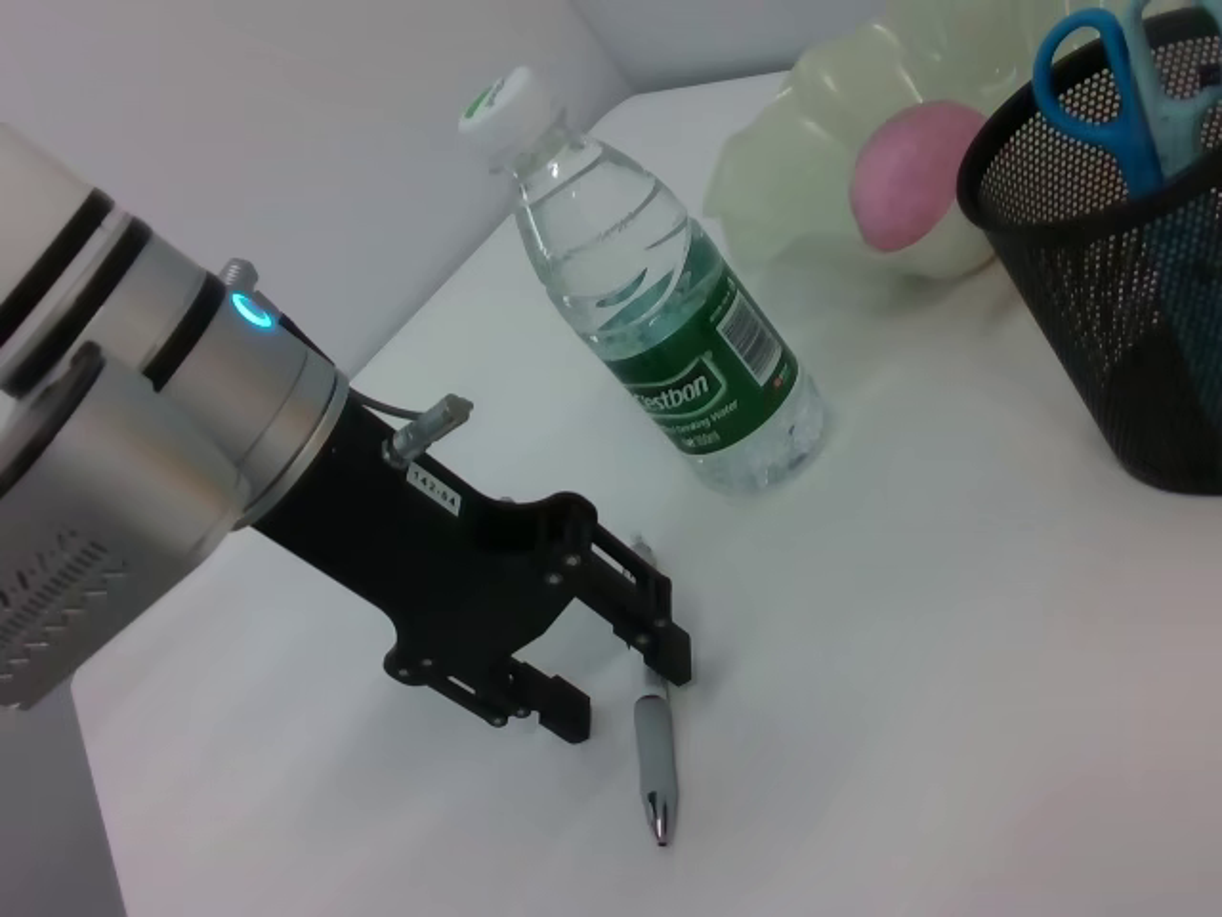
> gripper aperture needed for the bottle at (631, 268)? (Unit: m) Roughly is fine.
The span of the bottle at (631, 268) from edge to edge is 0.06 meters.
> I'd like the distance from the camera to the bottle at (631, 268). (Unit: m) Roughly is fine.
The estimated depth of the bottle at (631, 268) from the camera is 0.40 meters.
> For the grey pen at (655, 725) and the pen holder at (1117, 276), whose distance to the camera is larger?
Of the two, the grey pen at (655, 725) and the pen holder at (1117, 276), the farther is the grey pen.
